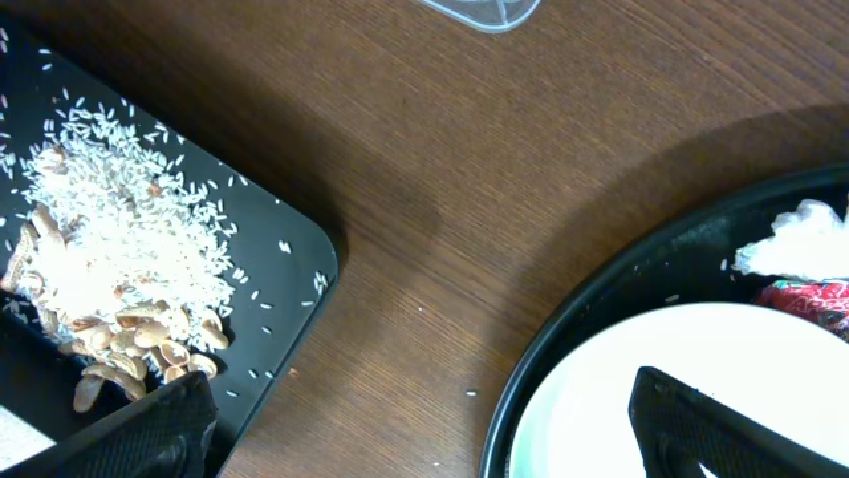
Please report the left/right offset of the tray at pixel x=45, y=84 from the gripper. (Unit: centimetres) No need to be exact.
22 cm left

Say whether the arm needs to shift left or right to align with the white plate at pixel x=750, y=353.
right

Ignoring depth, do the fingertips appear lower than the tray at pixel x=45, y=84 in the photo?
yes

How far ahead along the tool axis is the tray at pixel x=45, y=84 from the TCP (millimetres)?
around 187 mm

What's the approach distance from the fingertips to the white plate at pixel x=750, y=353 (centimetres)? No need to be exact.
around 10 cm

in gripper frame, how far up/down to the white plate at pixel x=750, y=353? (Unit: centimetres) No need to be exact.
7 cm down

